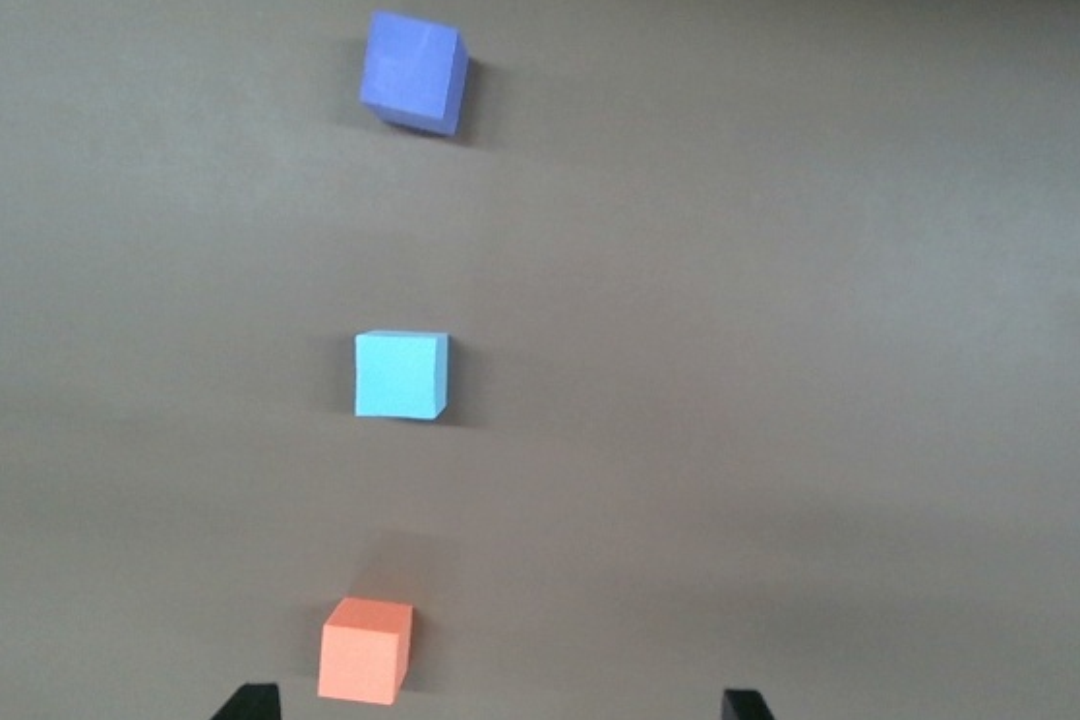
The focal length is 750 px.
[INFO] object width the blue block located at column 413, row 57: 7 cm
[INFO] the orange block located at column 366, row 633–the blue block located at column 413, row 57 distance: 43 cm
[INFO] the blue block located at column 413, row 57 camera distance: 51 cm
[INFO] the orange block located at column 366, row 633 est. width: 7 cm
